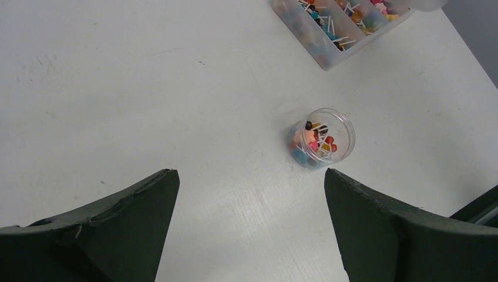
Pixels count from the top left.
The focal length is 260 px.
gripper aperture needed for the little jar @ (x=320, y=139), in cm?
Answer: 10
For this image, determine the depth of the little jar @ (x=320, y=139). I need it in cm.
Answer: 39
